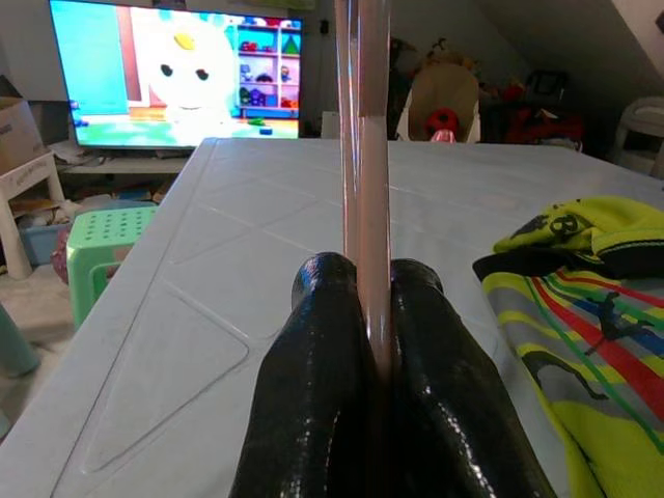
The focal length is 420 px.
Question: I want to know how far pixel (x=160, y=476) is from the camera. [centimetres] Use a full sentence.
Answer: In this image, the depth of pixel (x=160, y=476) is roughly 15.5 centimetres.

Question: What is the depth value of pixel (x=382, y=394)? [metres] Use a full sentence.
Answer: Measured from the camera, pixel (x=382, y=394) is 0.070 metres away.

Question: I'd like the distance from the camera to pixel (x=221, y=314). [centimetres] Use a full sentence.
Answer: Pixel (x=221, y=314) is at a depth of 25.3 centimetres.

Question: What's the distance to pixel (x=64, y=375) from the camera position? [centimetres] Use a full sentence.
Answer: Pixel (x=64, y=375) lies at roughly 19.8 centimetres from the camera.

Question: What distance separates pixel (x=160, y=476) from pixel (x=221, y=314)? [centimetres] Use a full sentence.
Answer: The 3D distance between pixel (x=160, y=476) and pixel (x=221, y=314) comes to 10.8 centimetres.

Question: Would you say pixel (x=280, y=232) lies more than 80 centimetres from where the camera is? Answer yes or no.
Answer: no

